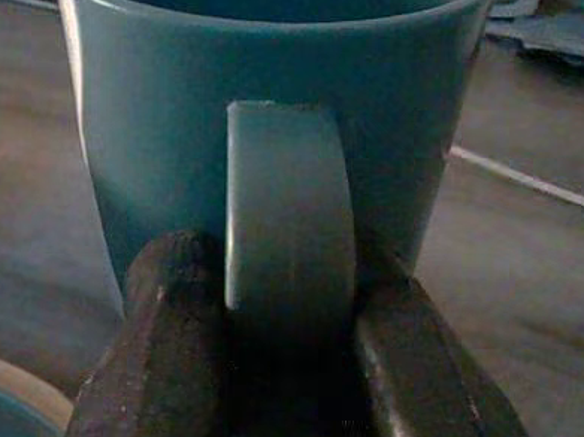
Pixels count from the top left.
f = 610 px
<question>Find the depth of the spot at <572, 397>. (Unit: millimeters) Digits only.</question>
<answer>162</answer>
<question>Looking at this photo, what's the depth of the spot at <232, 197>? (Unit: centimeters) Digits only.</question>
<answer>7.1</answer>
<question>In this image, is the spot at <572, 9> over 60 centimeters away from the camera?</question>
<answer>no</answer>
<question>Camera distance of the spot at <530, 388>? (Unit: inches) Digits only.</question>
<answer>6.4</answer>
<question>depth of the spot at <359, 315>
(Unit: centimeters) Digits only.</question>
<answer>6.9</answer>
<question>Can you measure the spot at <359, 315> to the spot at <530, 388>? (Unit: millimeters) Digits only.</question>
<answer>112</answer>
